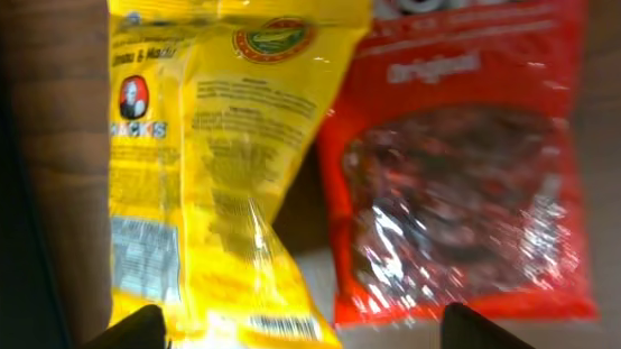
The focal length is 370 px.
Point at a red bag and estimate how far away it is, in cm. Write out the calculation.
Pixel: (452, 184)
Edges: (321, 165), (572, 155)
Apparent span = sqrt((572 - 321)**2 + (165 - 155)**2) = 251 px
Physical span ~ 9.2 cm
Depth = focal length * physical span / apparent span = 370 * 9.2 / 251 = 13.6 cm
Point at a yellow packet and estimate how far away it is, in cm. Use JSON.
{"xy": [228, 66], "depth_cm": 11.9}
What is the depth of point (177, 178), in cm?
13.1
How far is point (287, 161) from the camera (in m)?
0.116
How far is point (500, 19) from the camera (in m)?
0.126
